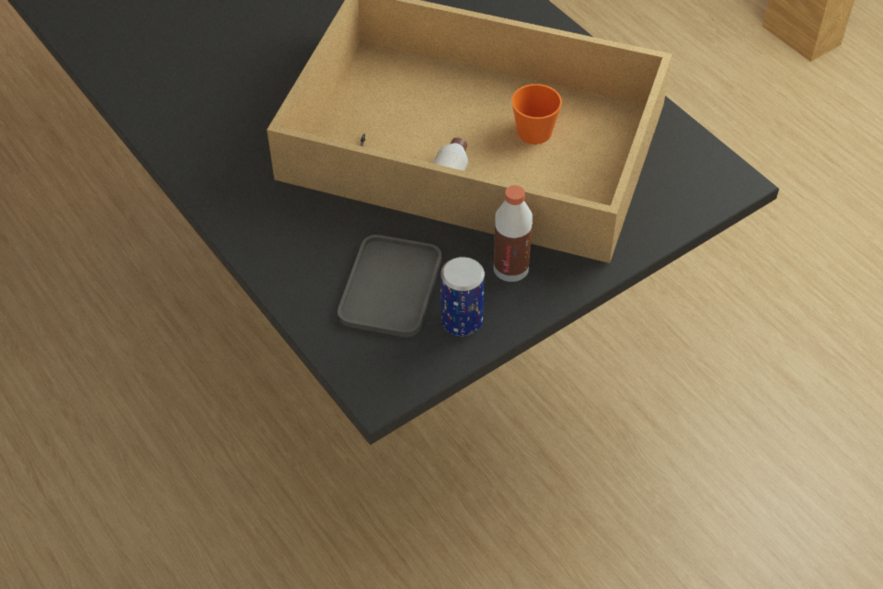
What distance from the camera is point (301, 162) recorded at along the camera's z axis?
2.233m

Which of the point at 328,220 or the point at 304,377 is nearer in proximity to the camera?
the point at 328,220

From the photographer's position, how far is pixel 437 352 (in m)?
2.056

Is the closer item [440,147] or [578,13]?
[440,147]

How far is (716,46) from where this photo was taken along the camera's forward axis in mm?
3422

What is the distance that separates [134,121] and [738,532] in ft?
4.511

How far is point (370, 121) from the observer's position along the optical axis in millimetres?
2378

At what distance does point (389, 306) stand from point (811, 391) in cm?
107.7

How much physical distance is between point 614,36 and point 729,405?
1.172 metres

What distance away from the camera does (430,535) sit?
253.5cm

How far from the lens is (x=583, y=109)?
94.20 inches

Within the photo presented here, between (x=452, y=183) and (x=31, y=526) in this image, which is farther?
(x=31, y=526)

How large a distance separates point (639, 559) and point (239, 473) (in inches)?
31.59

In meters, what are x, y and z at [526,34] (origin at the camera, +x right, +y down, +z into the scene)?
(0.153, -0.468, 2.369)

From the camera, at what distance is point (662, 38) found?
135.60 inches

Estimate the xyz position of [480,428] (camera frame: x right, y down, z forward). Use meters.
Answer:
(0.080, 0.273, 2.688)

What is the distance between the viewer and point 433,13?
2.403m
